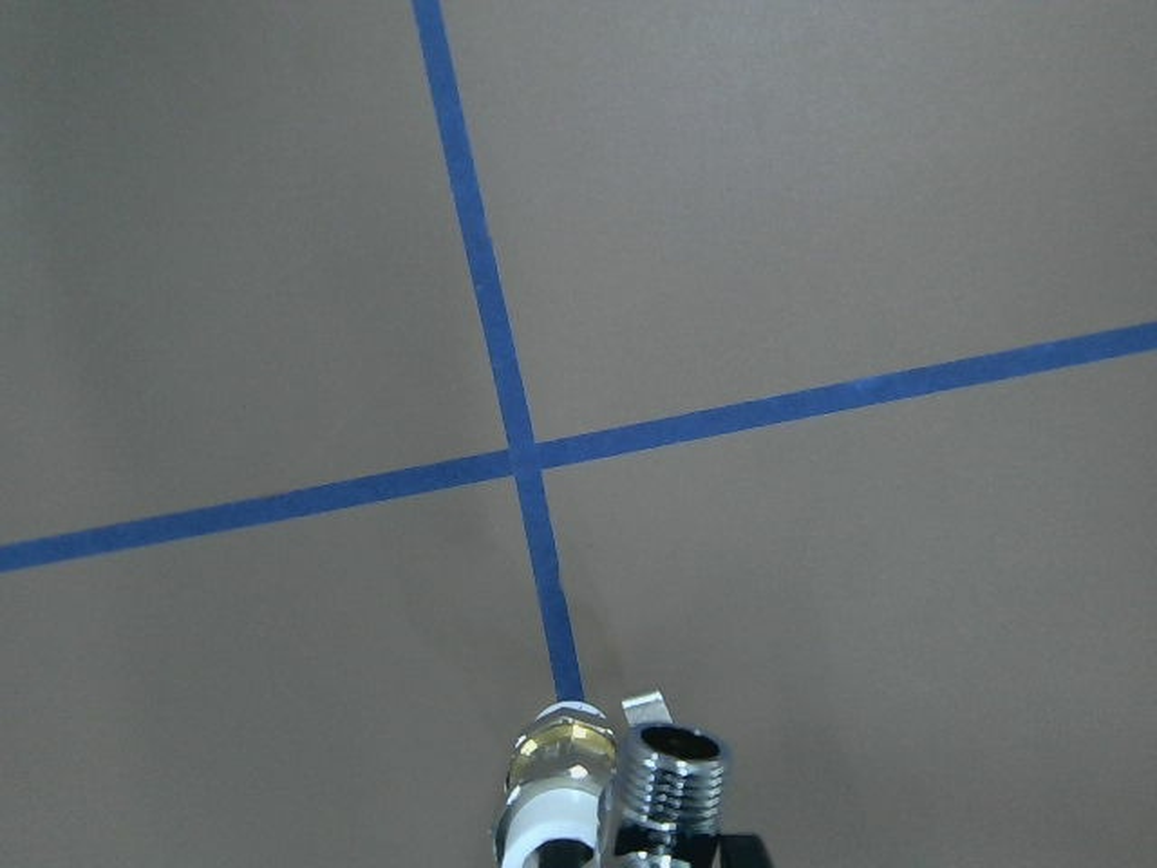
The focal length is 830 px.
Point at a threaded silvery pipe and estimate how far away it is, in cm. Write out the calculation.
Pixel: (664, 794)
Opposite edges: (605, 791), (720, 807)
Apparent size = √((720 − 605)² + (807 − 791)²) = 116 px
True size ≈ 2.1 cm
Distance = focal length × true size ÷ apparent size = 830 × 2.1 ÷ 116 = 15.0 cm
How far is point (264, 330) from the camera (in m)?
0.31
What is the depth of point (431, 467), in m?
0.31
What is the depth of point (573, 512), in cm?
30.6
